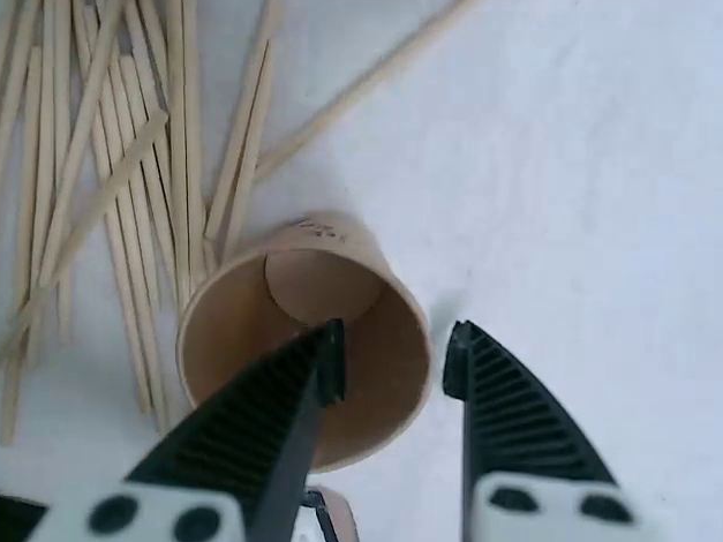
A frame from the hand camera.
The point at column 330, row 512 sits 0.266 metres from the camera.
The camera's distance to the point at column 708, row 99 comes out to 0.209 metres.
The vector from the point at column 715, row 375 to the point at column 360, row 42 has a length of 0.226 metres.
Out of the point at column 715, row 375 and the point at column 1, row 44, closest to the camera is the point at column 1, row 44.
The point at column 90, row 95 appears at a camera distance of 0.207 metres.
